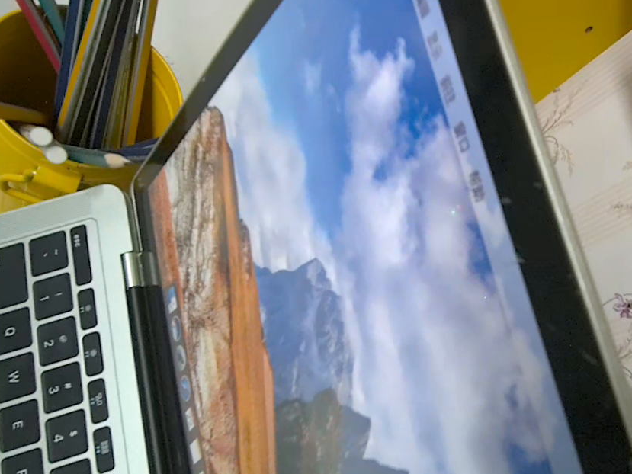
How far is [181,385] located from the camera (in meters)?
0.24

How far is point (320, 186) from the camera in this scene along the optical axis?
169 millimetres

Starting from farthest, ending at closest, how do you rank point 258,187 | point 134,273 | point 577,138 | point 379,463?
1. point 577,138
2. point 134,273
3. point 258,187
4. point 379,463

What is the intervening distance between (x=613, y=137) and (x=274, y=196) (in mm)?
349

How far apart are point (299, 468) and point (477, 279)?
3.59 inches

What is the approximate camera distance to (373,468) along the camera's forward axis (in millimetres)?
146

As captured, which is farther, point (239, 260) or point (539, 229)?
point (239, 260)

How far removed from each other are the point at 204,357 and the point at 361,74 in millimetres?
125

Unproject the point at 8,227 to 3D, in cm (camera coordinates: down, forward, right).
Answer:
(-0.3, 27.9, -13.1)

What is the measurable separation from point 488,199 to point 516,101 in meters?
0.02

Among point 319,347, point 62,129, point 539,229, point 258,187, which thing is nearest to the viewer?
point 539,229

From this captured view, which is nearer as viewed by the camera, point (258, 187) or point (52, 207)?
point (258, 187)

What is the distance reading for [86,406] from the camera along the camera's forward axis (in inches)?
9.79

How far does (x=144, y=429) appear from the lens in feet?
0.79

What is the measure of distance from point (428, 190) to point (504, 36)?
0.132ft

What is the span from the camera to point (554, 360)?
0.336ft

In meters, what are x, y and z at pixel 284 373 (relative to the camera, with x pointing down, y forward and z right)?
(0.043, 0.180, -0.008)

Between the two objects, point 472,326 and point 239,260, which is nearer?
point 472,326

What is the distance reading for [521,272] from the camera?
11.0 centimetres

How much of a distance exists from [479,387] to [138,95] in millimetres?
299

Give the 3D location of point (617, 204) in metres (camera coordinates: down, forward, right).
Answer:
(-0.027, 0.392, 0.258)

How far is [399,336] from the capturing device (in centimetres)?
14.0

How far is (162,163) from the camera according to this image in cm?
25.8
